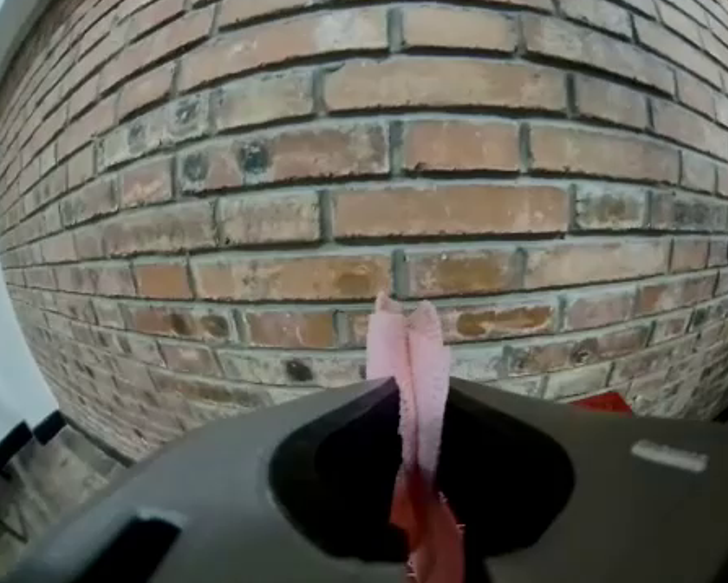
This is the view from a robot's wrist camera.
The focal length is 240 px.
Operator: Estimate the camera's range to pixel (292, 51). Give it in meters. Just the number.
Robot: 0.170
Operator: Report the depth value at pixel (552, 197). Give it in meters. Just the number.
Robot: 0.186
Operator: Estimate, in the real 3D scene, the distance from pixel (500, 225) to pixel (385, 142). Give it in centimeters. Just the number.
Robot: 13.4
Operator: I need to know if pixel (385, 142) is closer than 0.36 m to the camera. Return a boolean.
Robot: true
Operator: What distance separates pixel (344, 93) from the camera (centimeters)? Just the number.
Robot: 18.2
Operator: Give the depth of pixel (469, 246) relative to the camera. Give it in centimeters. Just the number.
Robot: 21.7
